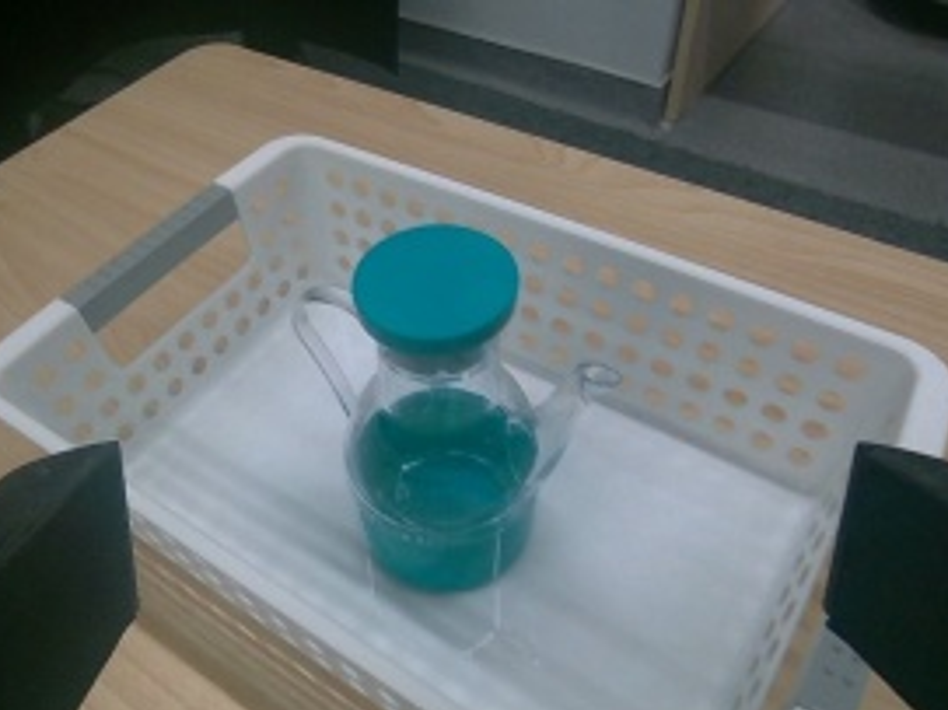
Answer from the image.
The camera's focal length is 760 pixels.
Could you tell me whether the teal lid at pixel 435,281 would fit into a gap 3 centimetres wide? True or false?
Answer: false
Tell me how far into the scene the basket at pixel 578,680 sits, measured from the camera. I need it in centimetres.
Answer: About 24.5 centimetres.
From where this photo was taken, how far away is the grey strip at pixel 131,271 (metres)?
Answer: 0.278 metres from the camera.
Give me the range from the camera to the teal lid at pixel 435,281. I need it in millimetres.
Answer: That's 193 millimetres.
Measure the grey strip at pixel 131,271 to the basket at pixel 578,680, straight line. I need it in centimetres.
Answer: Somewhere around 21.2 centimetres.
